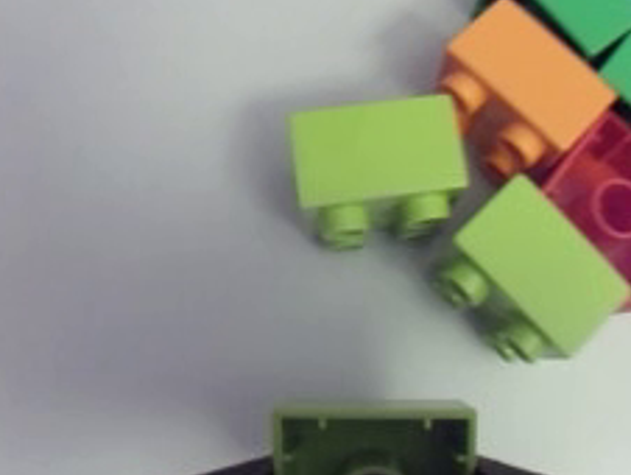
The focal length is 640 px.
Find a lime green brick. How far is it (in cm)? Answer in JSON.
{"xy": [523, 269], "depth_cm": 11.6}
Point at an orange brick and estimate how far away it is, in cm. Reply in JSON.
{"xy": [515, 79], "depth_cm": 11.9}
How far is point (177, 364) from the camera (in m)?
0.142
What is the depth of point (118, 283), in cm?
14.3
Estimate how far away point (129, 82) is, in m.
0.148
